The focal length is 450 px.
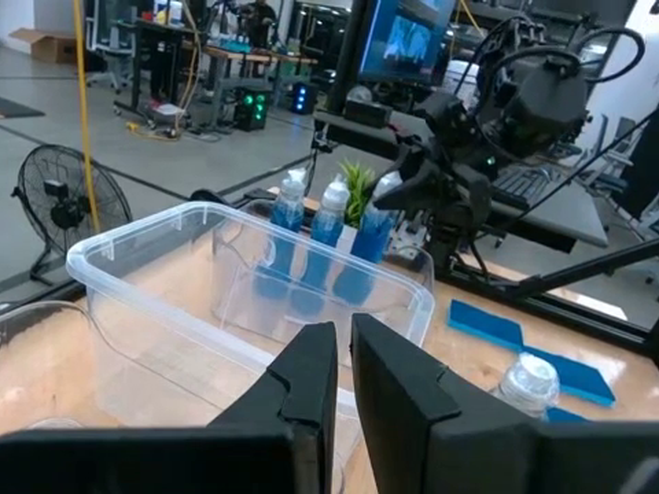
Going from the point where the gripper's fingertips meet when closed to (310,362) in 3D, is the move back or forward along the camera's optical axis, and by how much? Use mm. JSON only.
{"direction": "back", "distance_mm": 32}

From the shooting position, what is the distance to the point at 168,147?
3.822 m

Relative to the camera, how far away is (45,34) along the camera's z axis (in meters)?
4.957

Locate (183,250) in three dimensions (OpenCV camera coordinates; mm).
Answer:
(-146, 4, 435)

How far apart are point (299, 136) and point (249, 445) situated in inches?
215.02

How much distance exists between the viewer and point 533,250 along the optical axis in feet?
3.784

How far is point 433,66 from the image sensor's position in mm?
1577

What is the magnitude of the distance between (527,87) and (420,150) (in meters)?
0.133

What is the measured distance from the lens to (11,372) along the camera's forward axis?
1.229 ft

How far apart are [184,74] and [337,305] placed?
471.3 centimetres

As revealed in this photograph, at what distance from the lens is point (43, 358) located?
39.8 centimetres

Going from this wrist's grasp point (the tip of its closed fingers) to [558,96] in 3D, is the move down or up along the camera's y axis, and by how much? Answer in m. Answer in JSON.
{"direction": "up", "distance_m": 0.164}

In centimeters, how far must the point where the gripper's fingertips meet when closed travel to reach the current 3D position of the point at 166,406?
27.4

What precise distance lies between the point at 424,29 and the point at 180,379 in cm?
139.5

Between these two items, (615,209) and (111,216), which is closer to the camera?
(111,216)

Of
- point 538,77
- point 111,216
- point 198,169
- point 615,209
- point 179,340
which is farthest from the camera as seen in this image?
point 615,209

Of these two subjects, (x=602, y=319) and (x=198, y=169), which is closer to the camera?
(x=602, y=319)

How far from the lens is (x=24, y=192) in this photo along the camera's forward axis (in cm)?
178.3

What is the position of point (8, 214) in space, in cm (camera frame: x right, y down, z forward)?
(-167.5, -16.9, 219.2)

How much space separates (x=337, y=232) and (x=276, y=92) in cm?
529.3

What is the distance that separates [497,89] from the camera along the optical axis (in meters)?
0.514

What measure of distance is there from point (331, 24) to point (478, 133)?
16.384ft

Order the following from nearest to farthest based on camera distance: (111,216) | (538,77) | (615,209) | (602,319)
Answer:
(538,77), (602,319), (111,216), (615,209)

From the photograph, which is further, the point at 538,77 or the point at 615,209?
the point at 615,209

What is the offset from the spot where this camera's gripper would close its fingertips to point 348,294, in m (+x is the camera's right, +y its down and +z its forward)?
(0.015, 0.026, 0.328)

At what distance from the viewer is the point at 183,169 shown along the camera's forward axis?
342.3cm

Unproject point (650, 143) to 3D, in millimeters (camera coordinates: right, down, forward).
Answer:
(2879, -933, 4199)
